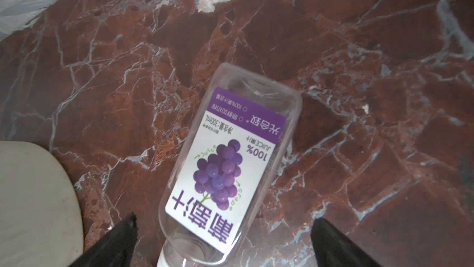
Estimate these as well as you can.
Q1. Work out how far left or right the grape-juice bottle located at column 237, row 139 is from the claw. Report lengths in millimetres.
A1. Estimate: 13 millimetres right.

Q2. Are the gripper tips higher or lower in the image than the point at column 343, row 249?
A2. The gripper tips are higher in the image.

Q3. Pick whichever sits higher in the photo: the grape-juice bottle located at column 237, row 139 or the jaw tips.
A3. In the photo, the grape-juice bottle located at column 237, row 139 appears higher than the jaw tips.

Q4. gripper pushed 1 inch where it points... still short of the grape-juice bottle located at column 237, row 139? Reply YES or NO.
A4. YES

